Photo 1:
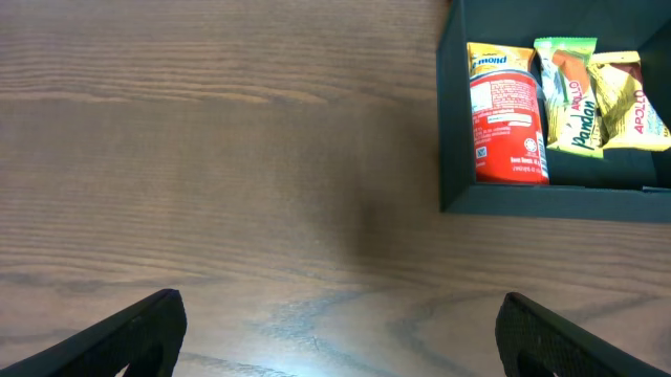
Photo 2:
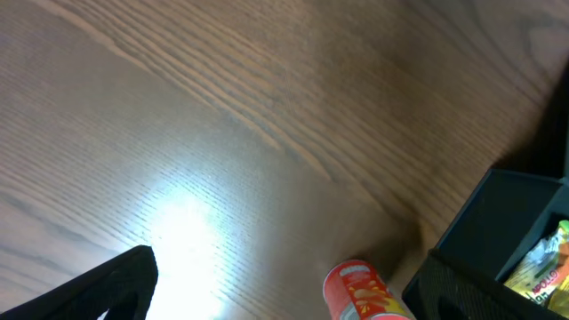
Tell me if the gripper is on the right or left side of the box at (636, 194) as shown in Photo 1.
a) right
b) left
b)

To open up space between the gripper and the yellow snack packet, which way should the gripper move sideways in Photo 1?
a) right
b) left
b)

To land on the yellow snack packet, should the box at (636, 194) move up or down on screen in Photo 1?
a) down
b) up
b)

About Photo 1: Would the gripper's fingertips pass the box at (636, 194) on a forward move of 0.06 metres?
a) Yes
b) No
b)

